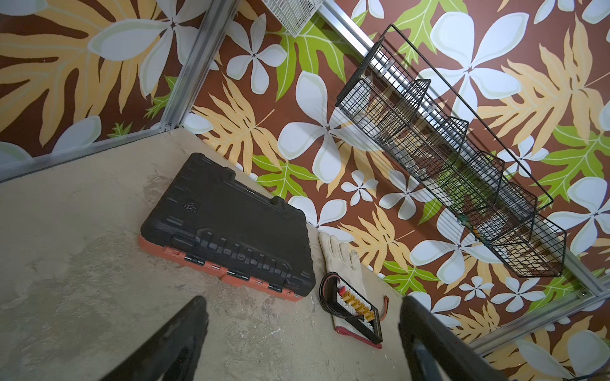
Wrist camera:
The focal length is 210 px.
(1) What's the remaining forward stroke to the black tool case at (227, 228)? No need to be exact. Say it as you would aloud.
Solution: twenty centimetres
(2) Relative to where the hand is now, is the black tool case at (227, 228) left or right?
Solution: left
